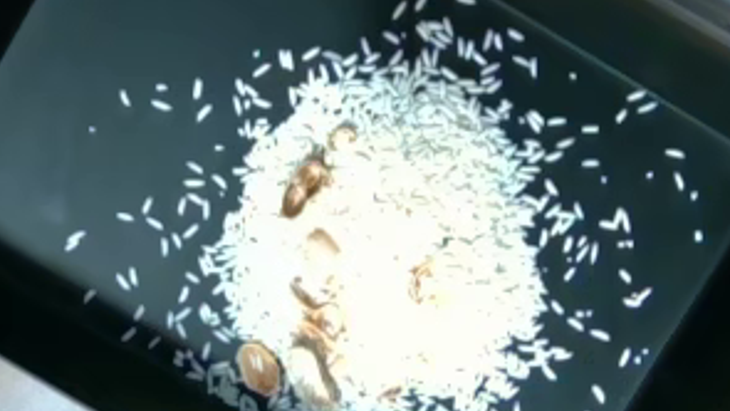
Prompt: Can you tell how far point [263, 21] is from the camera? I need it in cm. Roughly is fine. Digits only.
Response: 27

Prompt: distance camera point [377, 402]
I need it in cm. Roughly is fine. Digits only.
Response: 28

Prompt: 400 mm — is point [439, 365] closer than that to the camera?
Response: yes

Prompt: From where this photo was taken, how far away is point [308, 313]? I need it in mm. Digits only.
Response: 276

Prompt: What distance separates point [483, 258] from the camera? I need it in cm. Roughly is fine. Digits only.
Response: 28

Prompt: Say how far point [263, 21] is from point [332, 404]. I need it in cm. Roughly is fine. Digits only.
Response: 13

